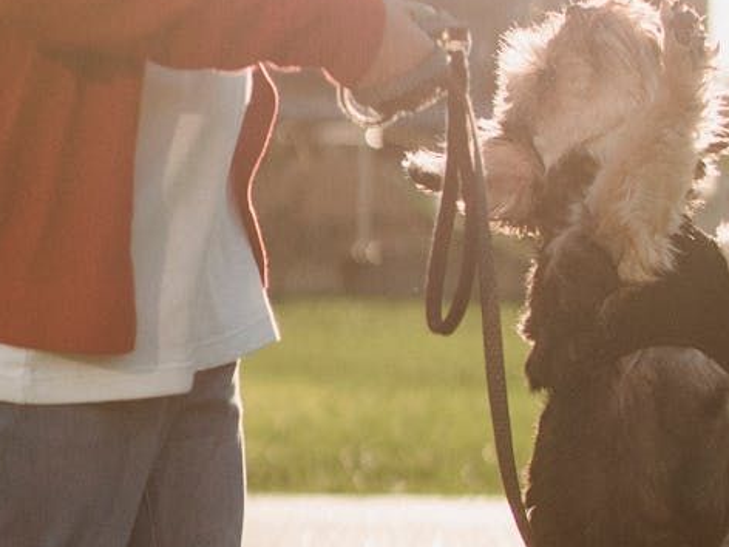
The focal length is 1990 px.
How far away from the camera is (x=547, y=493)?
10.2ft

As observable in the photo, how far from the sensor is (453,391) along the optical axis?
549 inches

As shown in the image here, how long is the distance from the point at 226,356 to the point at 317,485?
6.38m

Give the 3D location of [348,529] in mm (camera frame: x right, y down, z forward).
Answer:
(-64, 1011, 7853)

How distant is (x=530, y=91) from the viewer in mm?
3289

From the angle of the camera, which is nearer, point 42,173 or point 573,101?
point 42,173

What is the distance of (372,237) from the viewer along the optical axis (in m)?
42.9

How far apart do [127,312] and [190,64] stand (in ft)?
1.14

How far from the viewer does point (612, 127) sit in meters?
3.21

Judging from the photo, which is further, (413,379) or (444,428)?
(413,379)

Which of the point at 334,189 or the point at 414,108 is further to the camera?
the point at 334,189

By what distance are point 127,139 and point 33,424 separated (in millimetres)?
397

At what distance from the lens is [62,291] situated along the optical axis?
261 cm

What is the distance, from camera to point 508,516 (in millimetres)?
7968

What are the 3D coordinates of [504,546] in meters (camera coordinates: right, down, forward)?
(0.54, 1.06, 7.65)

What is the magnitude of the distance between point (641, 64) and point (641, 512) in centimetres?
71

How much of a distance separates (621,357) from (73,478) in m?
0.88

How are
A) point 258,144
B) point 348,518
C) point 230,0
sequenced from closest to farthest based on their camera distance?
1. point 230,0
2. point 258,144
3. point 348,518

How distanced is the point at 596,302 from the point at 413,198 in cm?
3744

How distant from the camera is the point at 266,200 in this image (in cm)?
3337

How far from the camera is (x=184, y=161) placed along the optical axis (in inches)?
109

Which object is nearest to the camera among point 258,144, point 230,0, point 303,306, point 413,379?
point 230,0

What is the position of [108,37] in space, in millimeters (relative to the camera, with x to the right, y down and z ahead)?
(-319, -294, 2517)
